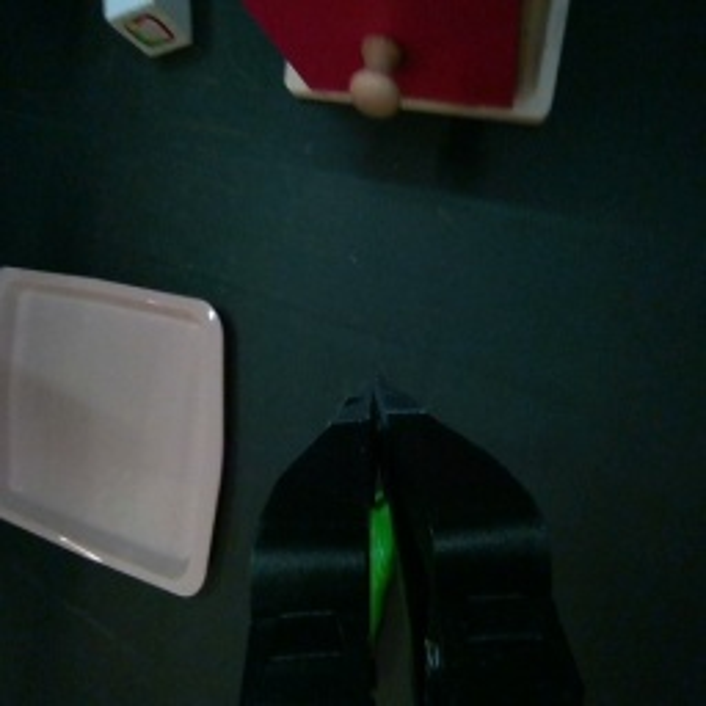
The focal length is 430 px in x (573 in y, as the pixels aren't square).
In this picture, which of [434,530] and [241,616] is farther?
[241,616]

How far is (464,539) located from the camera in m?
0.07

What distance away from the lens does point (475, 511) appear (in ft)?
0.25

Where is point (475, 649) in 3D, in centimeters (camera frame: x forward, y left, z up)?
(6.6, -1.9, -3.4)

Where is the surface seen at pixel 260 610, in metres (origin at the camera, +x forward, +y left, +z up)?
(0.071, 0.015, -0.032)

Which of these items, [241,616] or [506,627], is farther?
[241,616]

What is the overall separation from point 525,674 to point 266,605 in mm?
41

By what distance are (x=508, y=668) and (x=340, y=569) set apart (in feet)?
0.09

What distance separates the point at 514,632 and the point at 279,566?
0.125 feet

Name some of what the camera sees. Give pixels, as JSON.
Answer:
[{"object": "pea", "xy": [384, 525]}, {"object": "table", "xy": [442, 277]}]

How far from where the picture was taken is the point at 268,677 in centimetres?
6.5

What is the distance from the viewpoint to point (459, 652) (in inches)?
2.61

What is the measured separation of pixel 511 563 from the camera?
71mm

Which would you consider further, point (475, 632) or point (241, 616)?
point (241, 616)

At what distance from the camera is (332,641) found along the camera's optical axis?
0.223 ft

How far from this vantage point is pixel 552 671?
63mm

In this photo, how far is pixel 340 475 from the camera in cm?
8.8
